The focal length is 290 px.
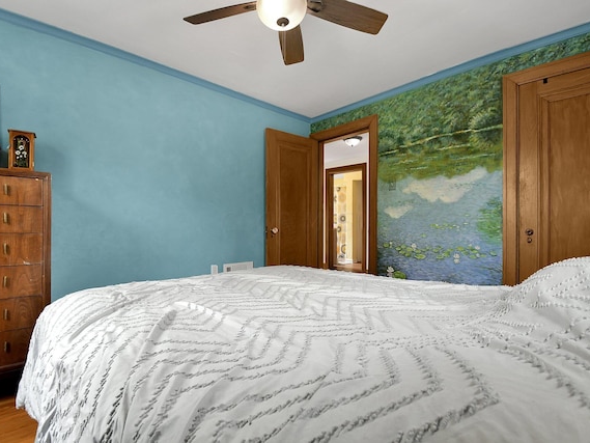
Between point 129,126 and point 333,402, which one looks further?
point 129,126

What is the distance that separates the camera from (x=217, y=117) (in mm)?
3210

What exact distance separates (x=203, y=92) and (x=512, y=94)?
288cm

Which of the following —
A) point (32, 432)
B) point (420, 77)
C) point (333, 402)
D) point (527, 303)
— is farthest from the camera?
point (420, 77)

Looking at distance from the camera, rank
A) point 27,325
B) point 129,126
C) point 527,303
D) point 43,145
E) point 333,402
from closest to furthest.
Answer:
point 333,402 → point 527,303 → point 27,325 → point 43,145 → point 129,126

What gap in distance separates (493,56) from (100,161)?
3535 mm

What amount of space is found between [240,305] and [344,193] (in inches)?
301

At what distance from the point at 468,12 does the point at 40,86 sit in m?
3.20

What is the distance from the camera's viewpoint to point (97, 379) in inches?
26.2

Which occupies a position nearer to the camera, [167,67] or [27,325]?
[27,325]

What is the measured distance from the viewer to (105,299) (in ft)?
3.86

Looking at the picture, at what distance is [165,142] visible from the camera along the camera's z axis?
9.23 ft

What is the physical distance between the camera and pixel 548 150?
7.88 ft

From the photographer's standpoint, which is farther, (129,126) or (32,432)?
(129,126)

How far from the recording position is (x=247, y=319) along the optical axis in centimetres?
95

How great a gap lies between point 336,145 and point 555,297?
529 centimetres

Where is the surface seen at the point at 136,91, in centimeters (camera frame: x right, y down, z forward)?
(-145, -118, 264)

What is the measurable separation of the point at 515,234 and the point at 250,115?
9.61 feet

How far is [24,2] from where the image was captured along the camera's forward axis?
1.99 metres

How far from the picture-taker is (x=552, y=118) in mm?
2393

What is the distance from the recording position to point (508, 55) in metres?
2.59

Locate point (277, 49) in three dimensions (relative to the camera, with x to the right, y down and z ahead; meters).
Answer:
(-0.16, -1.48, 2.52)

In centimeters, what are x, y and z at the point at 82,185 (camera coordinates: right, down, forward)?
(-173, -29, 234)
